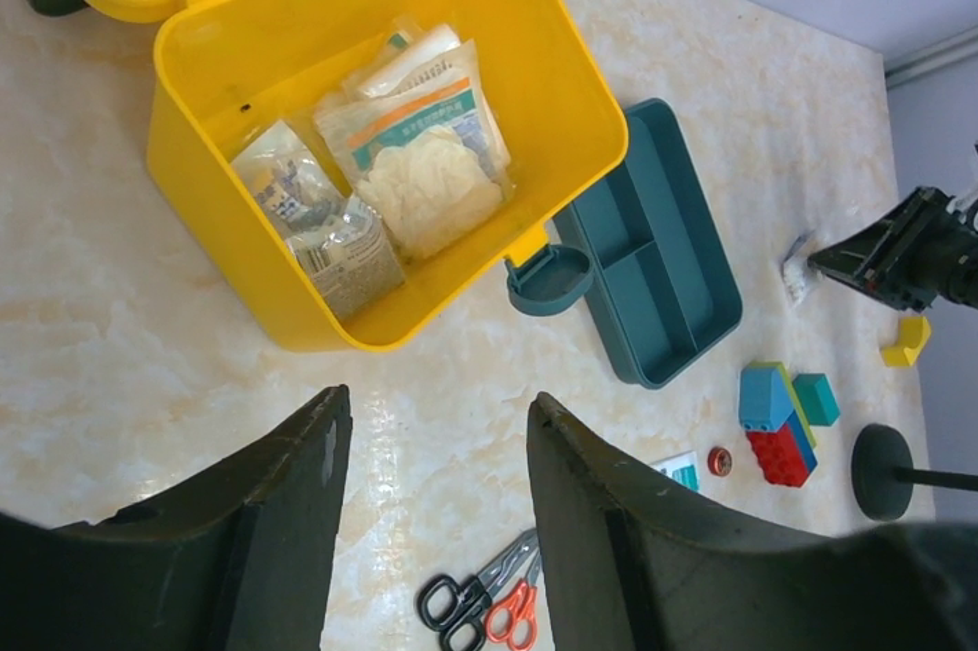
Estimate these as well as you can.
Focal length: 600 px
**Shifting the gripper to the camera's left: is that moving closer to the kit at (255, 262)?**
yes

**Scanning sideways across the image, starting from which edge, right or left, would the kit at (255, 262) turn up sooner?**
left

